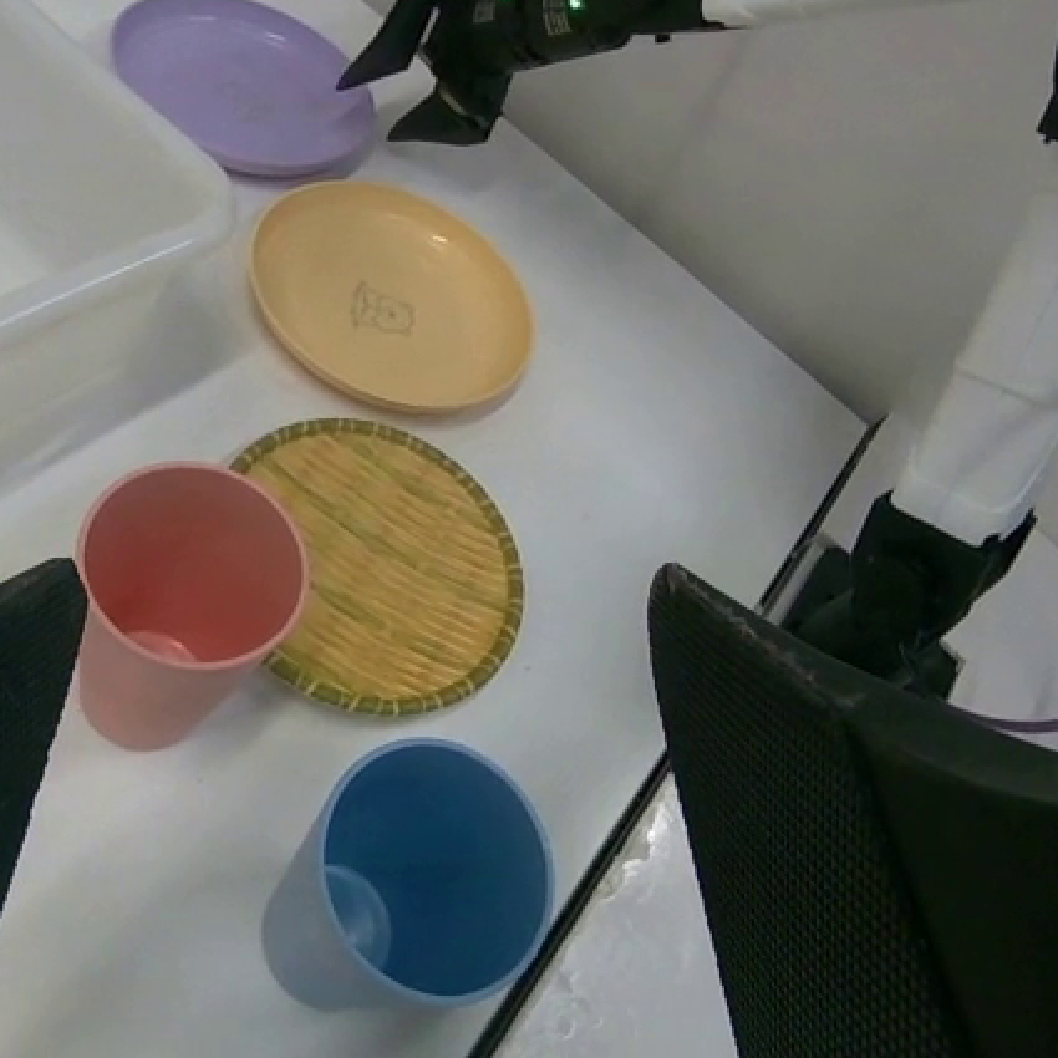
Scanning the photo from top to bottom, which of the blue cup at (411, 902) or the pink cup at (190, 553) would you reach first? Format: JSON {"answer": "the pink cup"}
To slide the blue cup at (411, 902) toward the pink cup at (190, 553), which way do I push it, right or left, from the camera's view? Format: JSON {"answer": "left"}
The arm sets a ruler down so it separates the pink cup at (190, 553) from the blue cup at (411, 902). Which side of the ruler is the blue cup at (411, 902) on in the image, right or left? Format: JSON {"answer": "right"}
